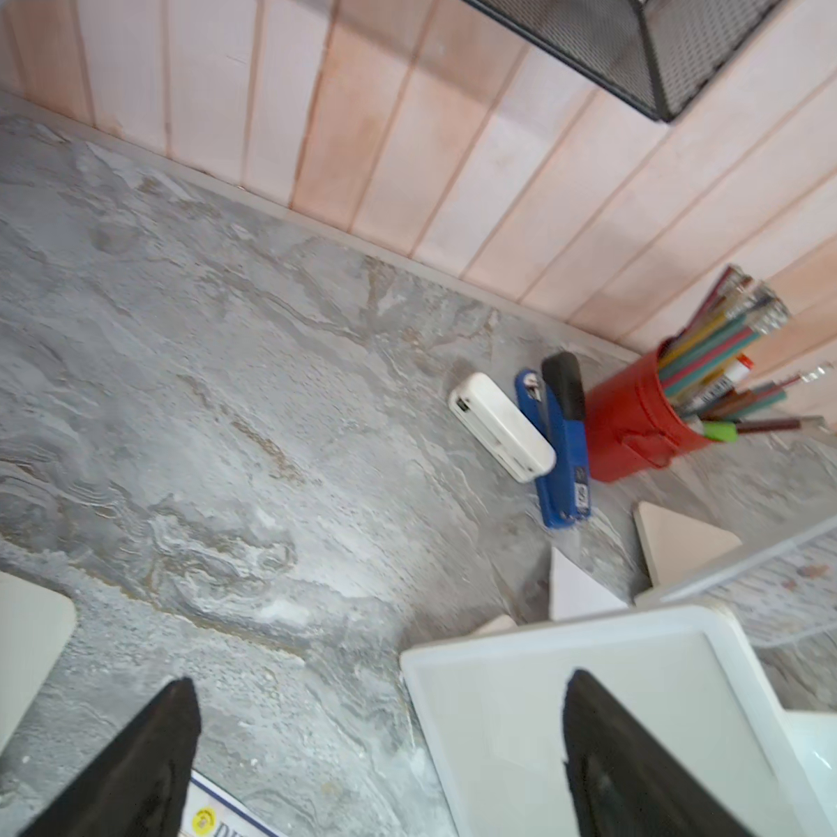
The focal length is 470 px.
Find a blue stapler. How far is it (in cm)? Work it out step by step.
Pixel: (552, 399)
Endpoints: (543, 360), (576, 523)
Size in the image = sqrt((576 - 543)^2 + (523 - 360)^2) = 166 px
True size: about 14.1 cm
Depth = focal length * true size / size in the image = 470 * 14.1 / 166 = 39.9 cm
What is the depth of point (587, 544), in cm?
43.9
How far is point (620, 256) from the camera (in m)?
0.477
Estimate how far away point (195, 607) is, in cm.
31.2
